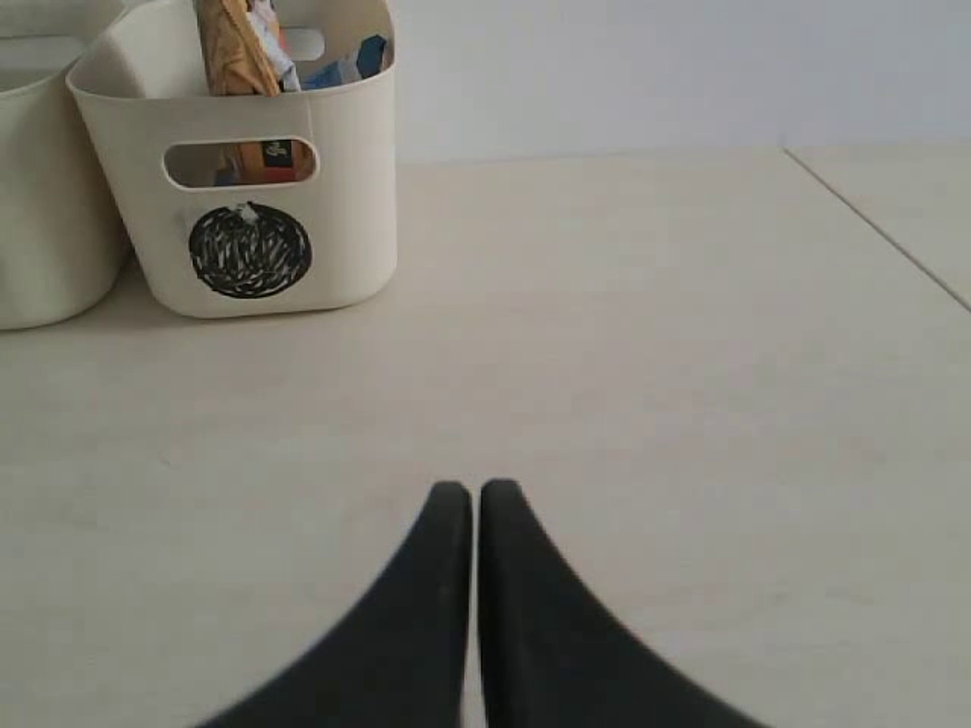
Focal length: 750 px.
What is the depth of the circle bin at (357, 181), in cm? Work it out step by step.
Physical span: about 16.1 cm
Opposite edges: (98, 160), (394, 156)
Span in the image = sqrt((394 - 98)^2 + (160 - 156)^2) = 296 px
Depth = focal length * physical span / span in the image = 750 * 16.1 / 296 = 40.8 cm
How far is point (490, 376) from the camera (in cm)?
42.4
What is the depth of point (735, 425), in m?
0.389
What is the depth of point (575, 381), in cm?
42.0
